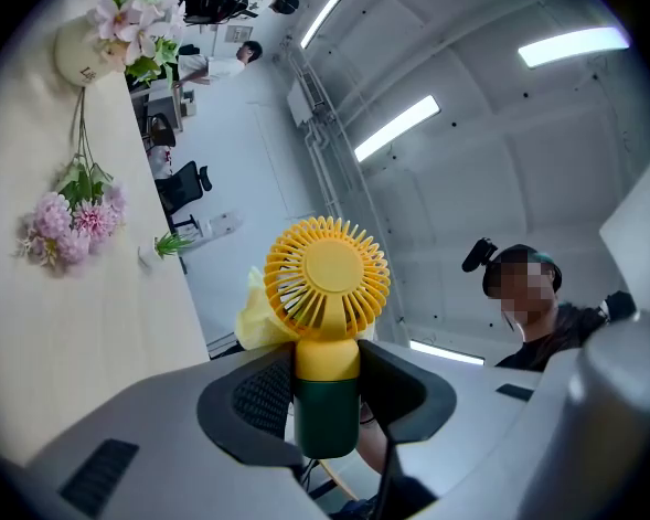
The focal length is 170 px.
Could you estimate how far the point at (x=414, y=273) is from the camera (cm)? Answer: 321.7
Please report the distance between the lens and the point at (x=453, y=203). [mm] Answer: 2165
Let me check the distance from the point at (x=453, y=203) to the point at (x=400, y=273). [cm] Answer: 181.3
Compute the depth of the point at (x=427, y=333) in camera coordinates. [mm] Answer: 3313
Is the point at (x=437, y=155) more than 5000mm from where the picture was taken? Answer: no
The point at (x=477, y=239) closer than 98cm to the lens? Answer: no
